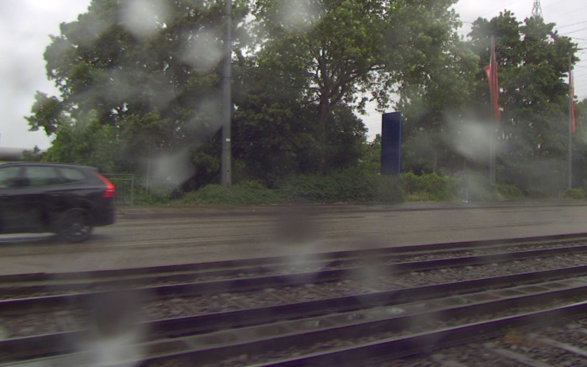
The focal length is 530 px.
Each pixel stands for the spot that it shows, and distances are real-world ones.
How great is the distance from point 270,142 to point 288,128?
3077 millimetres

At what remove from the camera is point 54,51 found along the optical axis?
935 inches

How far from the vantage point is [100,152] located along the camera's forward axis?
67.2 feet

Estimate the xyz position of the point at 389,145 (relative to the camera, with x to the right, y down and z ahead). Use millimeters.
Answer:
(5422, -2039, 29839)

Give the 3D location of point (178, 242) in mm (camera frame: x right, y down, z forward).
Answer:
(-2380, 1169, 10944)

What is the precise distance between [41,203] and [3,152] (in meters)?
27.1

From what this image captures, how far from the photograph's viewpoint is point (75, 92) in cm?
2488

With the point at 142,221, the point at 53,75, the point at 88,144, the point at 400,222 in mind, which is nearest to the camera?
the point at 142,221

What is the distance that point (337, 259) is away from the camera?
920cm

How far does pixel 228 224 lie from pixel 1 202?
20.3ft

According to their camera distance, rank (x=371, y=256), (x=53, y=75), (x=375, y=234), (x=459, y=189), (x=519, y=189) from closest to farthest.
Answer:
(x=371, y=256)
(x=375, y=234)
(x=53, y=75)
(x=459, y=189)
(x=519, y=189)

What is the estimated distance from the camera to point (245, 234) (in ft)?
41.6

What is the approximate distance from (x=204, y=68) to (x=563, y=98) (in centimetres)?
3362

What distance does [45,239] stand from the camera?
11049 millimetres

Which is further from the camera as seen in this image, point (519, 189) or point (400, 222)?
point (519, 189)

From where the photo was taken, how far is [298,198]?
81.5ft

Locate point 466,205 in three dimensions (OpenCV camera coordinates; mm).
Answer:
(8325, 1017, 25796)

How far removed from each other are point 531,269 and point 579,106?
4004cm

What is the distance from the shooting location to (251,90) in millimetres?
24471

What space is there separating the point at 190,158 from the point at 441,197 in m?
14.2

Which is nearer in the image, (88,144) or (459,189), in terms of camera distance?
(88,144)

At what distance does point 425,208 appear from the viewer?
24.4 metres

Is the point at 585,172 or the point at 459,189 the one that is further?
the point at 585,172
